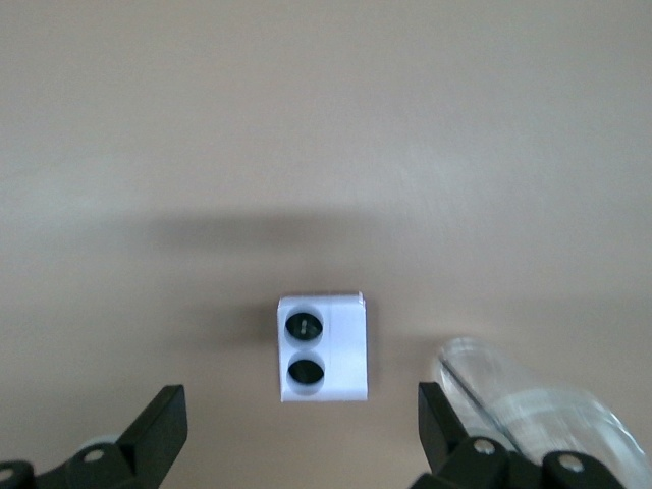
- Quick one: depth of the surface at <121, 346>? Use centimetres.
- 35.7 cm.
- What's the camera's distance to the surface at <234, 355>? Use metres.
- 0.351 m.
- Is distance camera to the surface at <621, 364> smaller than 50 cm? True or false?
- True.
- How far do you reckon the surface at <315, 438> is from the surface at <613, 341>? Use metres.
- 0.272 m.
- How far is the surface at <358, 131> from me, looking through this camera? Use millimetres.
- 325 mm.
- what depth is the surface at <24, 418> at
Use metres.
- 0.369 m.
